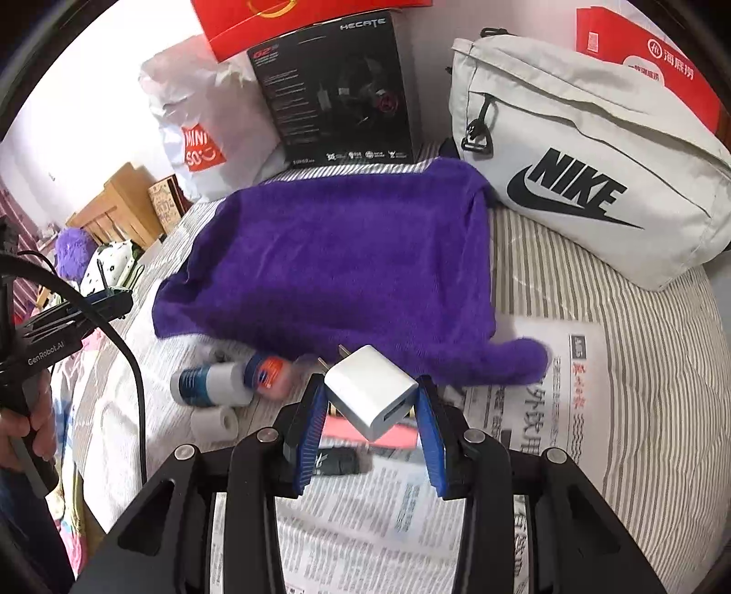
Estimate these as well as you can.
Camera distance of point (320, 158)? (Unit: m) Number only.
0.398
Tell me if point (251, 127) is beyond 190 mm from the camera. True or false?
True.
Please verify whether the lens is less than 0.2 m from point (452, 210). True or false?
False.
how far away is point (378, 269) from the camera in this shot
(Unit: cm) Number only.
25.8
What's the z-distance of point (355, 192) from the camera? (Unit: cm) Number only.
31.3
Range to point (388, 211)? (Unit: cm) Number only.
30.1
